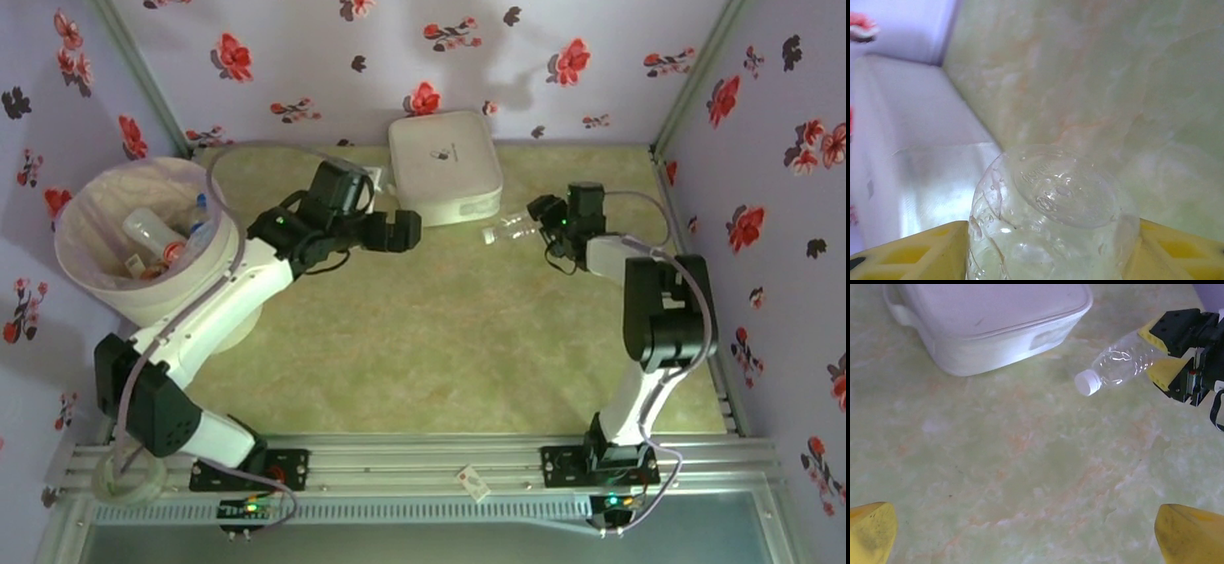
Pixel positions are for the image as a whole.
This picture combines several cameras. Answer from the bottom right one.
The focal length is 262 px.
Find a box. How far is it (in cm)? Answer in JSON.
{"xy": [989, 313], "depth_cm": 29.3}
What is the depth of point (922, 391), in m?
0.337
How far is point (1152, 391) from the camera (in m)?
0.458
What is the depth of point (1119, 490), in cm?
37.9
